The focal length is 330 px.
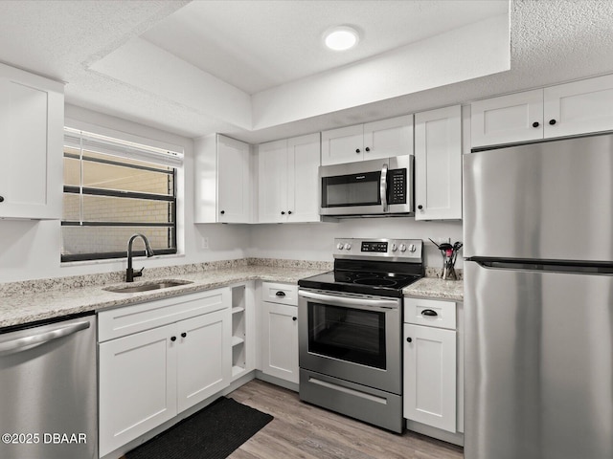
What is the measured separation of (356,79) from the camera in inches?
91.0

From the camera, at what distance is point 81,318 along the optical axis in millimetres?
1705

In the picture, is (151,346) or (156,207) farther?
(156,207)

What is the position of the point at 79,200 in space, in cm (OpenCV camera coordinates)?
(-165, -21, 241)

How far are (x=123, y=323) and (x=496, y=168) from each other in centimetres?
216

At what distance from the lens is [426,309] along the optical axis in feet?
6.82

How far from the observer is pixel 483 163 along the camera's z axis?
1.65 m

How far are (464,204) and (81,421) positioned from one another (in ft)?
7.47

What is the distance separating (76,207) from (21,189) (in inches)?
26.6

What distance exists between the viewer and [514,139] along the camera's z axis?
2.08m

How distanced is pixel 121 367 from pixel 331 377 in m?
1.37

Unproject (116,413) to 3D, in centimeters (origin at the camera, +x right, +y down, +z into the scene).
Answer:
(-107, 104, 186)

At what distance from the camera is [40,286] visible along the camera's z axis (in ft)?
6.82

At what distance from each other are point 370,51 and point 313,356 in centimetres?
218

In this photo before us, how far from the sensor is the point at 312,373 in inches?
98.0

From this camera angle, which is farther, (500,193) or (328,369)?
(328,369)

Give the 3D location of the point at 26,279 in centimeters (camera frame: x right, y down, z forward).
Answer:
(-172, 31, 203)

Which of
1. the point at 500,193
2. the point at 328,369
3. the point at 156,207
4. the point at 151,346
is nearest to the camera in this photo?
the point at 500,193

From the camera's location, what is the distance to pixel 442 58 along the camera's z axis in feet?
6.55

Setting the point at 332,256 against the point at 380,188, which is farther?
the point at 332,256

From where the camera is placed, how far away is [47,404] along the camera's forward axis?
158 cm

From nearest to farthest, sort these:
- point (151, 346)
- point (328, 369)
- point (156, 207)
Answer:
1. point (151, 346)
2. point (328, 369)
3. point (156, 207)

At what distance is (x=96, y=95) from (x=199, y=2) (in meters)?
0.95
